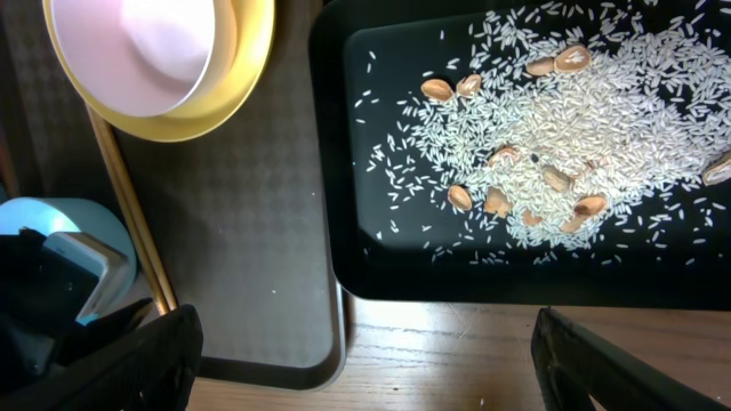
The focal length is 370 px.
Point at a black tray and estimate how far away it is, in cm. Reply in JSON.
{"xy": [399, 263], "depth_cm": 27.9}
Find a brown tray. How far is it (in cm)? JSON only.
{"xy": [252, 251], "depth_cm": 30.4}
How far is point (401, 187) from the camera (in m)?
0.26
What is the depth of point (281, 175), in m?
0.28
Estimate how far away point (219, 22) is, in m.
0.22
